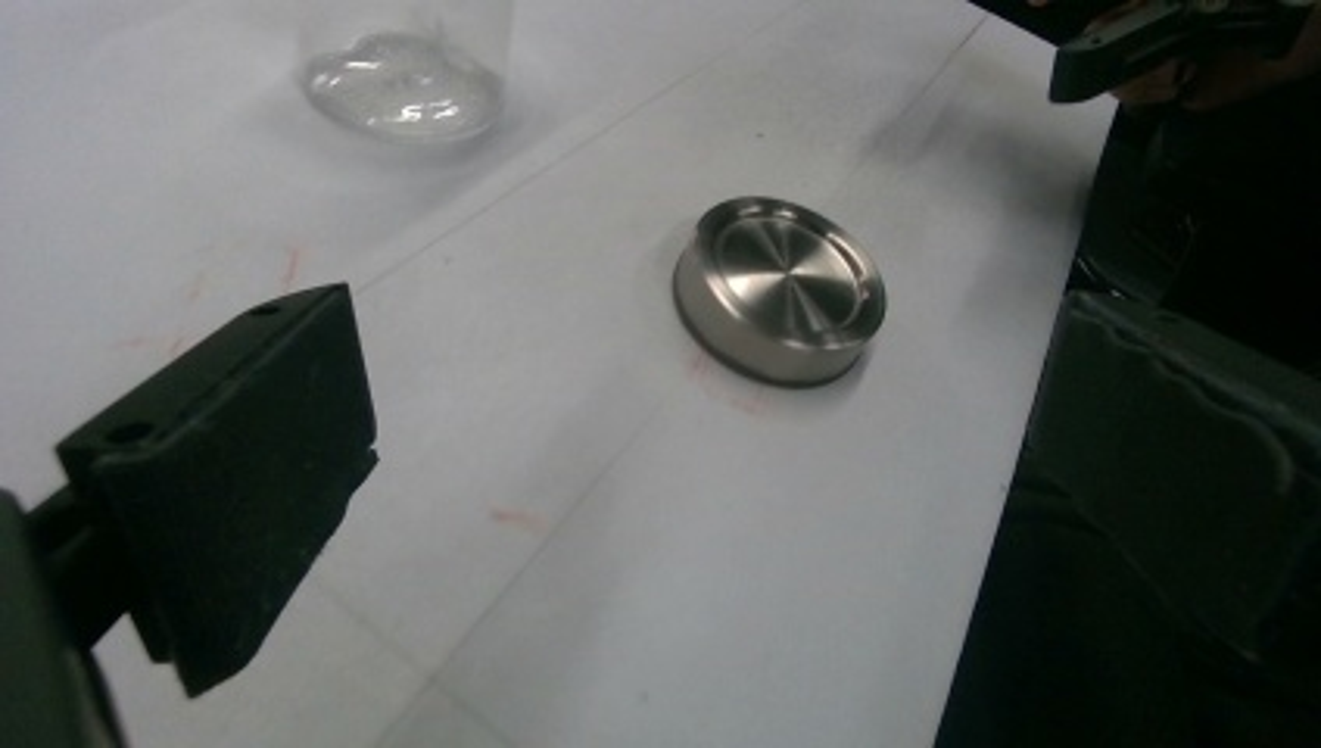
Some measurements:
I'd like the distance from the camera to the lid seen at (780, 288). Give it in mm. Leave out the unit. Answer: 227
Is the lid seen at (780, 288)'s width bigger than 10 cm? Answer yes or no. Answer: no
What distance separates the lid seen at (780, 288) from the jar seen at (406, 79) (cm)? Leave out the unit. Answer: 17.2
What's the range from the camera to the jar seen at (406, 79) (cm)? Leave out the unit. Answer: 26.9
